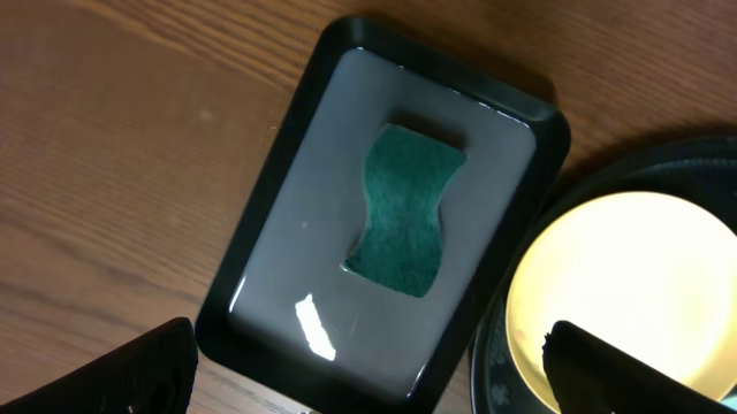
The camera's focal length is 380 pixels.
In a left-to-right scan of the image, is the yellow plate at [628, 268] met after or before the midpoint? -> After.
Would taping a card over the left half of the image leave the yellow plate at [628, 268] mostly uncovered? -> Yes.
